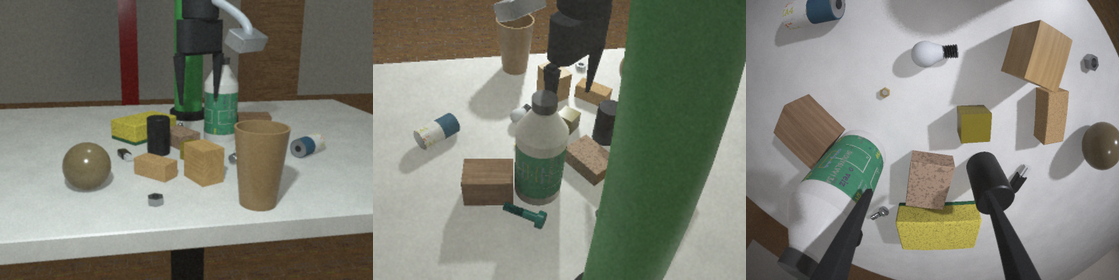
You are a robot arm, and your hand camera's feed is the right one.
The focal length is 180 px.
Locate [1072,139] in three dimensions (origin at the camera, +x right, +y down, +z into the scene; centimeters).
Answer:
(19.9, -0.2, 20.8)

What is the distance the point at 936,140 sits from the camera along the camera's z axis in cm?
20.8

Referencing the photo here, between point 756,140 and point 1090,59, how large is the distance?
0.502 meters

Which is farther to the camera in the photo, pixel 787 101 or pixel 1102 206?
pixel 1102 206

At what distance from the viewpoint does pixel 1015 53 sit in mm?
143

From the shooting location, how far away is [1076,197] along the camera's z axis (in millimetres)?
264

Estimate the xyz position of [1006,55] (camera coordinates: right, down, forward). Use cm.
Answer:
(7.6, -8.5, 16.1)

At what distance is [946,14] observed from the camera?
14.8cm

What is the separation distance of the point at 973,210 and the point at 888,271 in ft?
1.053

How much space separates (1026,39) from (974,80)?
6.9 cm

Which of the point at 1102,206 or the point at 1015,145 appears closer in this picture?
the point at 1015,145

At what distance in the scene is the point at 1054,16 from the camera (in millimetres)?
140

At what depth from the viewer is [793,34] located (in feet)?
0.477

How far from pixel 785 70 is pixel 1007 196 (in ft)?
0.957

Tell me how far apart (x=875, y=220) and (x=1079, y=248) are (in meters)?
0.624

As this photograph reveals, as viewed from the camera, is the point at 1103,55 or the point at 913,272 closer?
the point at 1103,55

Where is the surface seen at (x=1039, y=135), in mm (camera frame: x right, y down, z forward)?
(125, -6, 189)

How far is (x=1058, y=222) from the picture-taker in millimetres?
293

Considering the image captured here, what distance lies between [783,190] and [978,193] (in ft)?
1.106

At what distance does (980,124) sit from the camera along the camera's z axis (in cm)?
16.8

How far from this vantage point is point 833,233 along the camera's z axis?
3.90 inches
